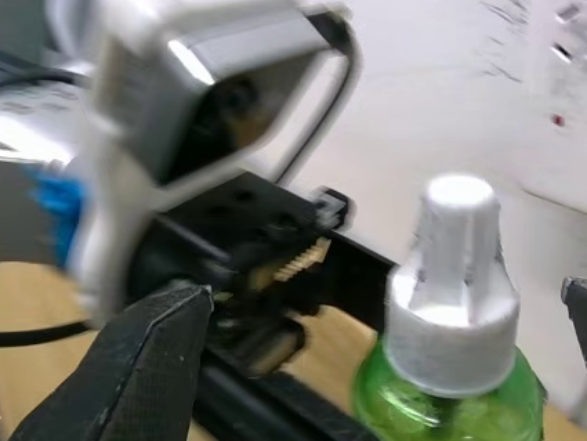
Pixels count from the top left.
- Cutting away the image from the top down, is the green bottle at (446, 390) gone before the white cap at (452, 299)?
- no
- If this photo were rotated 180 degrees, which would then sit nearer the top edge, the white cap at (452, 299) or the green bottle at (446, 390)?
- the green bottle
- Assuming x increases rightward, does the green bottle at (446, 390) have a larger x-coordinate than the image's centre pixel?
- yes
